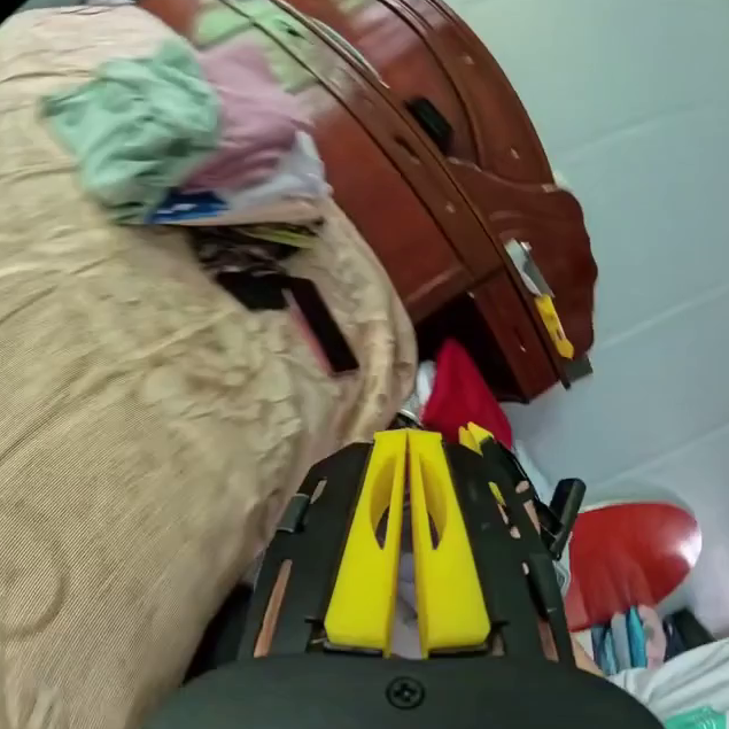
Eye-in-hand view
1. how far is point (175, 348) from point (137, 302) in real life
around 0.067 metres
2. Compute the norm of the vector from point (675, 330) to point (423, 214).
around 0.918 metres
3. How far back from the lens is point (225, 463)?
around 0.268 metres
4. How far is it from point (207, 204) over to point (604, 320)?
around 1.068 metres
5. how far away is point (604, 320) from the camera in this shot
around 0.859 metres
